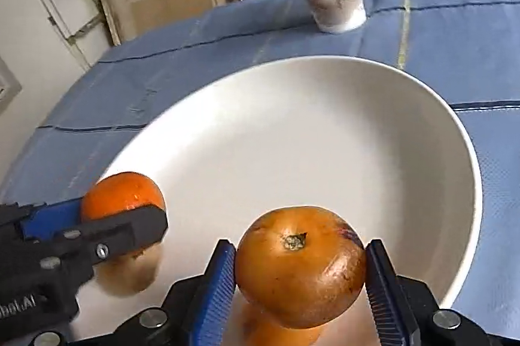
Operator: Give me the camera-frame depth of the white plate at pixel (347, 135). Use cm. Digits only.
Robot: 24.6
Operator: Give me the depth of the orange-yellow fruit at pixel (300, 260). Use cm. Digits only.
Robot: 10.8
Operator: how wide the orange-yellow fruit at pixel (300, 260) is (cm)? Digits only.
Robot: 4.2
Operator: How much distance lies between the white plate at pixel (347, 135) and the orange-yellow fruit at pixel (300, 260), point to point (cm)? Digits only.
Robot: 14.8
